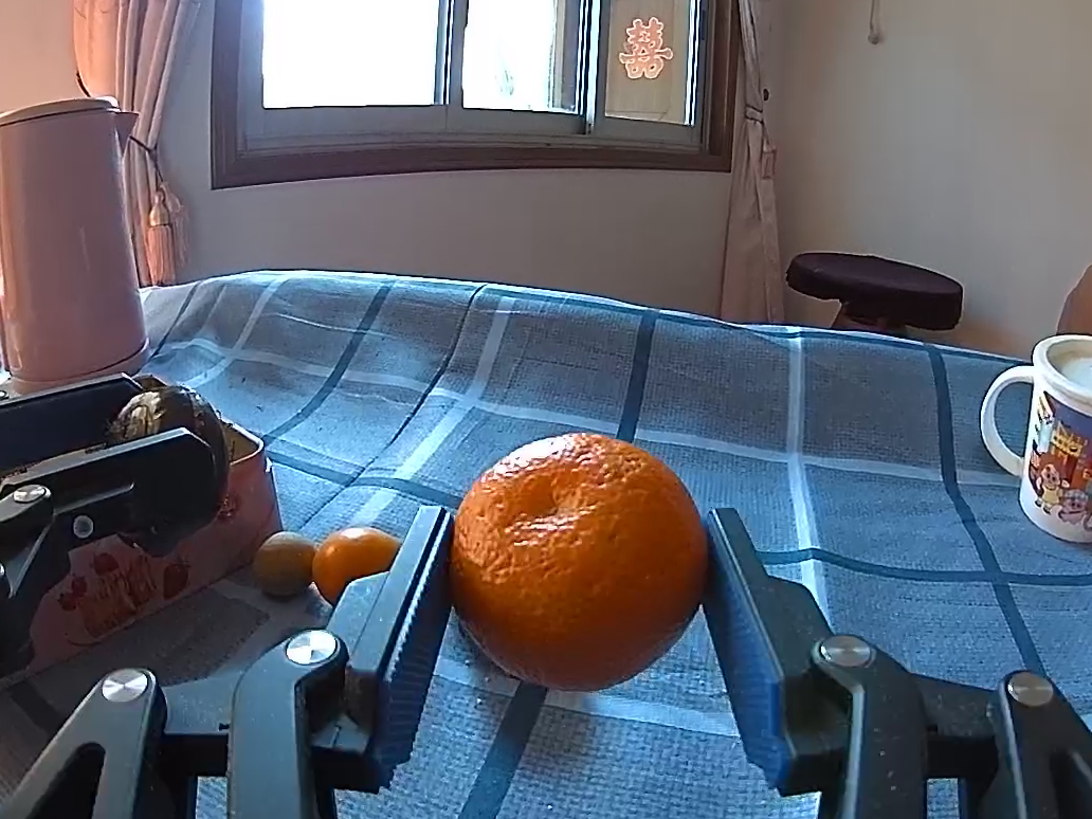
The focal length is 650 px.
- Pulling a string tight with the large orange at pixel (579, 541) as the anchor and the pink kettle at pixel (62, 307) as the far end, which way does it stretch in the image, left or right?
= left
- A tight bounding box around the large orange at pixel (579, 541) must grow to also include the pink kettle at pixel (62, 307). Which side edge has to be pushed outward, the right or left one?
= left
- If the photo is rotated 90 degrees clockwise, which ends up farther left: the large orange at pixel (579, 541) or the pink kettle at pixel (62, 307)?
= the large orange
